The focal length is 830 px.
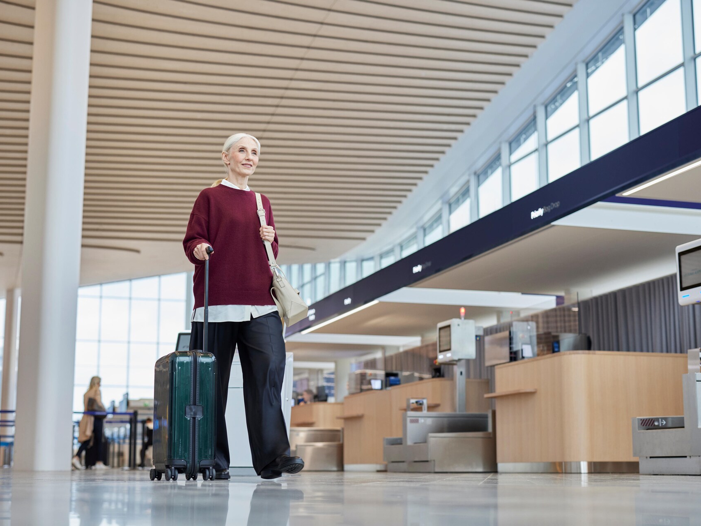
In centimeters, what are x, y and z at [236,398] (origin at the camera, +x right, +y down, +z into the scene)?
(-78, 93, 570)

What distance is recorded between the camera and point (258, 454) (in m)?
3.28

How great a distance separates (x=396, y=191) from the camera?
562 inches

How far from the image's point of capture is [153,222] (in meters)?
15.5

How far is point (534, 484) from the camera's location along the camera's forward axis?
335 cm

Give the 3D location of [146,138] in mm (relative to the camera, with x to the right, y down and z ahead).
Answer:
(-2906, -1778, 11885)

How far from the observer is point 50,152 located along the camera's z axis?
23.3ft

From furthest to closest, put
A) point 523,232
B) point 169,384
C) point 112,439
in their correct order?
1. point 112,439
2. point 523,232
3. point 169,384

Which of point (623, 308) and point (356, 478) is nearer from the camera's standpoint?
point (356, 478)

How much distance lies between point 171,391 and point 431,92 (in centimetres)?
859

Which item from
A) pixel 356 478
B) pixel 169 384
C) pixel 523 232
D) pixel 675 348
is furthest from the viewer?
pixel 675 348

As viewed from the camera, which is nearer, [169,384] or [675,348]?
[169,384]

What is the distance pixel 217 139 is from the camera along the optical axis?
11905 millimetres

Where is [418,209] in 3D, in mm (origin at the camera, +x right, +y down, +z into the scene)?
(1327, -1035, 16241)

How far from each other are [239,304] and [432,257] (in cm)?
665

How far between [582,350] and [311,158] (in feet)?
21.3

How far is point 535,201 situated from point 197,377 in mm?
5209

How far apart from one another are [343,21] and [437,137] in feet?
11.2

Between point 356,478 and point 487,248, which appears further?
point 487,248

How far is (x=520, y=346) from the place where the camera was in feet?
29.6

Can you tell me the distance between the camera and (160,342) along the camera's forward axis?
2511 centimetres

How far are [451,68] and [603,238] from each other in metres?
3.30

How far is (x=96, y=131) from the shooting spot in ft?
38.8
